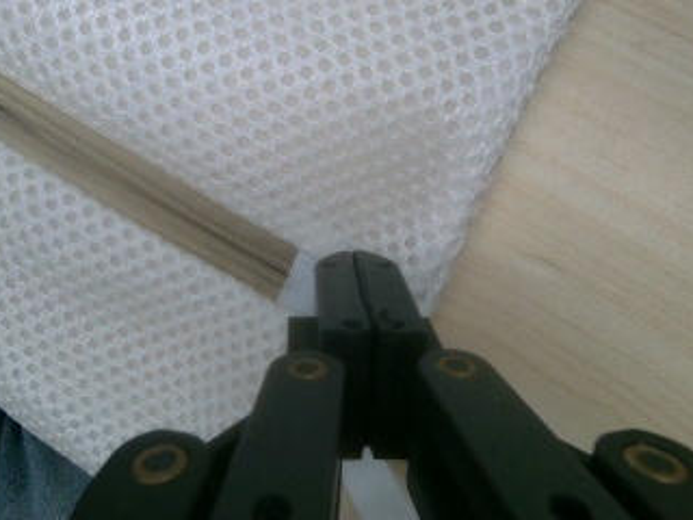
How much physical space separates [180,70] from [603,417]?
0.121 meters

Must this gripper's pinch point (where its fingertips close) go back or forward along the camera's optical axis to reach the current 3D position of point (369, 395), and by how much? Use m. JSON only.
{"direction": "back", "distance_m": 0.041}

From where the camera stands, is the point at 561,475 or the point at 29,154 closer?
the point at 561,475

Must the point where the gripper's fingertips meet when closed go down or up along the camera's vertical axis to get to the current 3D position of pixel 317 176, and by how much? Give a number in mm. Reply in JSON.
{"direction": "up", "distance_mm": 23}

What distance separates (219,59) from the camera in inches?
3.64

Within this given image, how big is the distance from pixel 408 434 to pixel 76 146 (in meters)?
0.087

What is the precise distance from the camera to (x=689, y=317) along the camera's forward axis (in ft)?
0.357

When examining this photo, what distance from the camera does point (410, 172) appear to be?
96mm

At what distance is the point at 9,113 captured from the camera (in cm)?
9.7

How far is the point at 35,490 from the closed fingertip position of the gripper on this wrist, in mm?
156

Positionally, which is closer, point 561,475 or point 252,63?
point 561,475

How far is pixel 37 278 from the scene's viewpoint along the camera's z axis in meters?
0.098

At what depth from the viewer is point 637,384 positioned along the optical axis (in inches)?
4.41

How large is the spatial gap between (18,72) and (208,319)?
6.8 centimetres

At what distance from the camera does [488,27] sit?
0.351 feet

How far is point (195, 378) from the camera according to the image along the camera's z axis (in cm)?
9.8

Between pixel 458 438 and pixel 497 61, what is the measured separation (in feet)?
0.278

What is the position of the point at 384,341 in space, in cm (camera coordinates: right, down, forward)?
(0.5, 1.2, 6.9)

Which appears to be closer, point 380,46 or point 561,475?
point 561,475

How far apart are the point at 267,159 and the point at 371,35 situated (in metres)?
0.032

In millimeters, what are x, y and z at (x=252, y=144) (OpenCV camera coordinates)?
(-19, -23, 92)

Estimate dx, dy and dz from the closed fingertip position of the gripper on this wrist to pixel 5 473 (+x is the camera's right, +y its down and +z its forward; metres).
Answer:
(-0.138, 0.080, 0.066)

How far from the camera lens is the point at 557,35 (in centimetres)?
10.5

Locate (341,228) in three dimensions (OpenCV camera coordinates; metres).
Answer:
(-0.001, -0.006, 0.094)

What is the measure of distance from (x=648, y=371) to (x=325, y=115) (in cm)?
9.2
